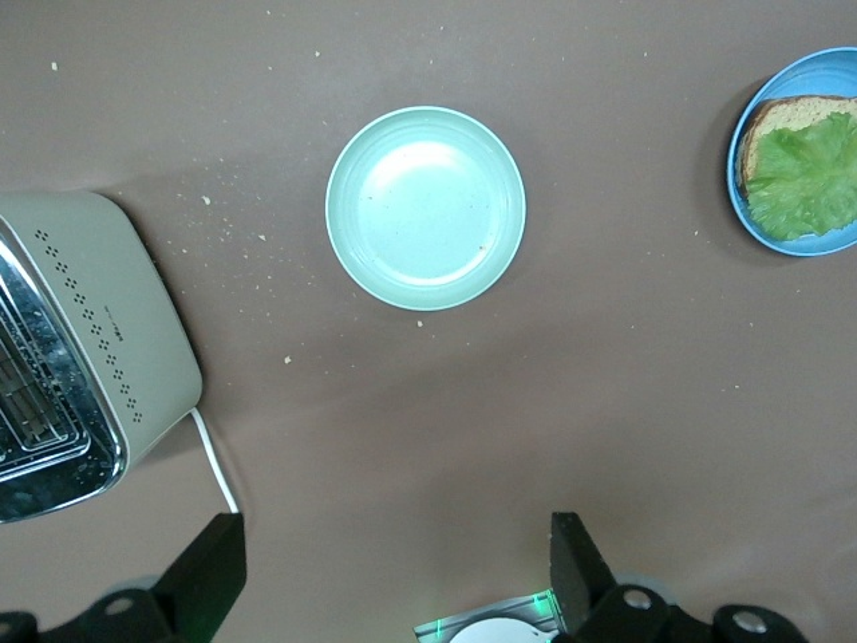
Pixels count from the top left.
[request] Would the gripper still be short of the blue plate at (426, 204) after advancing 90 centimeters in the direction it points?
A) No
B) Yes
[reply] A) No
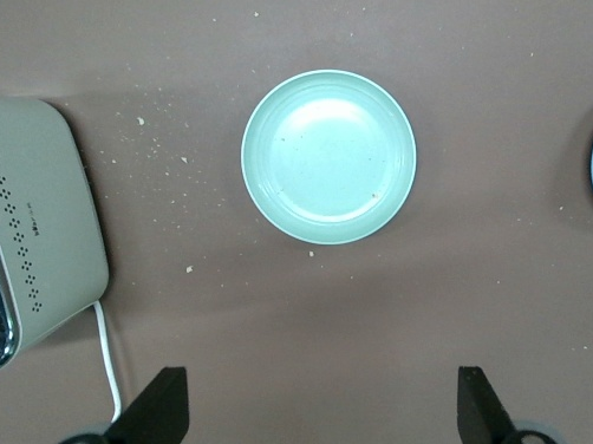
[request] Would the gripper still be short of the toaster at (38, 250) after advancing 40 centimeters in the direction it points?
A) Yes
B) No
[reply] B) No
